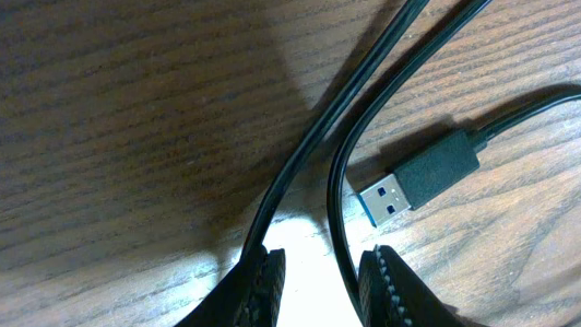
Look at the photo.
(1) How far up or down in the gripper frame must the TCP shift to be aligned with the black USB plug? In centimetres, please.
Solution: up: 1.7 centimeters
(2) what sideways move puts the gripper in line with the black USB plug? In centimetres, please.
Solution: right: 3.9 centimeters
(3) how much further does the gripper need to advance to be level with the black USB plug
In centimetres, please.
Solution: 2.6 centimeters
